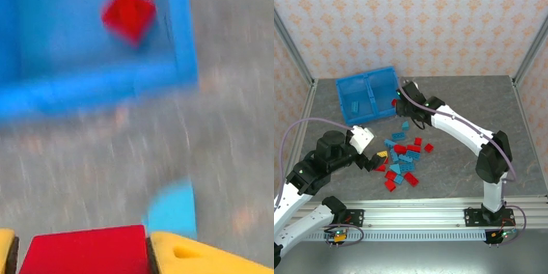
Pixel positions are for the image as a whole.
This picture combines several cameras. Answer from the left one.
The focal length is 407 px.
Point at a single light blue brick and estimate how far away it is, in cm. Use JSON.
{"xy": [171, 208], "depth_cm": 25.4}
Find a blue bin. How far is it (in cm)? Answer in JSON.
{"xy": [59, 95], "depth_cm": 27.4}
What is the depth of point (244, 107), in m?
0.293
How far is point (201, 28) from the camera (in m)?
0.320
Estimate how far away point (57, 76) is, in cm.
33.7
